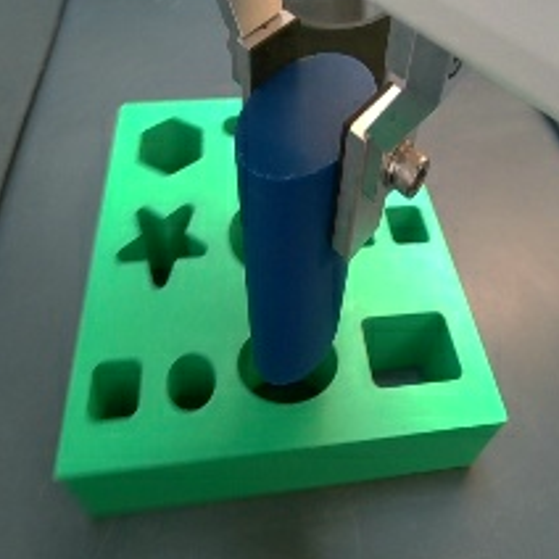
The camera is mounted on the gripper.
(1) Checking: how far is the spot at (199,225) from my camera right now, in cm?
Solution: 27.4 cm.
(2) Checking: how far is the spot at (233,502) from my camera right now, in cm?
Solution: 23.9 cm.
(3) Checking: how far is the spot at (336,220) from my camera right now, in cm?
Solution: 13.0 cm.
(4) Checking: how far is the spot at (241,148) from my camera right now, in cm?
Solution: 11.9 cm.
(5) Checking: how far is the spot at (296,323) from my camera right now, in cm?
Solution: 15.8 cm.
